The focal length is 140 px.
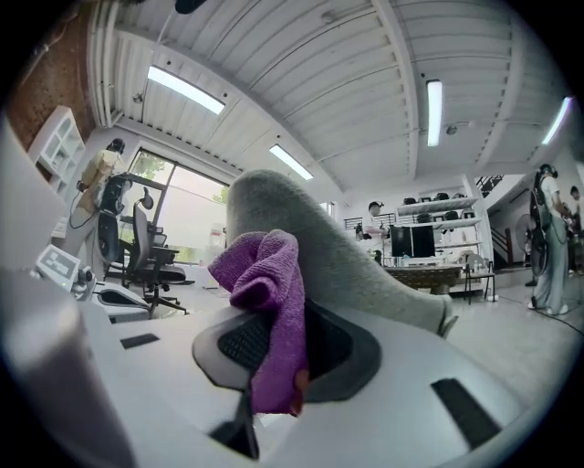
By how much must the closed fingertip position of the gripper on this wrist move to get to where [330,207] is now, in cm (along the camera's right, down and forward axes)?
(199.2, -124.4, 680.9)

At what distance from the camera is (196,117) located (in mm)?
1781

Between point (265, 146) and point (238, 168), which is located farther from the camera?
point (238, 168)

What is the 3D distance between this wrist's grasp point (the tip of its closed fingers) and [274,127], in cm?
257.5

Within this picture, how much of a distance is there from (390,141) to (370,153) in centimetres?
49.7

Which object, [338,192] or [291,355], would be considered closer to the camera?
[291,355]

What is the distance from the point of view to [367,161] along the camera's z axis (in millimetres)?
2766

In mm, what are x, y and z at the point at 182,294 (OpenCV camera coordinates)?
(-1732, 1010, 1742)

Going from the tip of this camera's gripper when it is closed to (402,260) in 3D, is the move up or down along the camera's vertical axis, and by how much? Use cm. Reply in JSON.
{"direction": "down", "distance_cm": 37.9}

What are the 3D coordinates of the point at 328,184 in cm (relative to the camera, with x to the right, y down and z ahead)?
(104.5, -136.8, 385.0)

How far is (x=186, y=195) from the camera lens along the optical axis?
2.819 metres

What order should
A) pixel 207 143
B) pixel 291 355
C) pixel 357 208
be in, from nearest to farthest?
pixel 291 355 < pixel 207 143 < pixel 357 208

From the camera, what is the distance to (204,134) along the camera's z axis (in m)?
2.210

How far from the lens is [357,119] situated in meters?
1.808

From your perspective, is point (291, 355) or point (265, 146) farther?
point (265, 146)

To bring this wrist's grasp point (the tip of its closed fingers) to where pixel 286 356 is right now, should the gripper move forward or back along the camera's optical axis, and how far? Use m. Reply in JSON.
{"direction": "back", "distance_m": 0.028}

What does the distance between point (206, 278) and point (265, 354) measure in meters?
2.971

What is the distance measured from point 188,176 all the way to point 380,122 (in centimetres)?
426.7

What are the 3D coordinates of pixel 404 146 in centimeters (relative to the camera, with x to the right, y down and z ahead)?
(229.5, -172.2, 209.3)

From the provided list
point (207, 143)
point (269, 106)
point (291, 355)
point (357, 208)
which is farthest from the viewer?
point (357, 208)

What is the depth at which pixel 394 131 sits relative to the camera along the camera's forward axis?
5.999ft

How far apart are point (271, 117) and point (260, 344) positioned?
8.219 ft

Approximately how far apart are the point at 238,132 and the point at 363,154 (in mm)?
2609

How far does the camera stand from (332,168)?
10.481 ft

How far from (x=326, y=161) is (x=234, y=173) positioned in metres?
2.343

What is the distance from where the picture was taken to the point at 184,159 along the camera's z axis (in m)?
2.478

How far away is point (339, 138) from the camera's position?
2281 millimetres
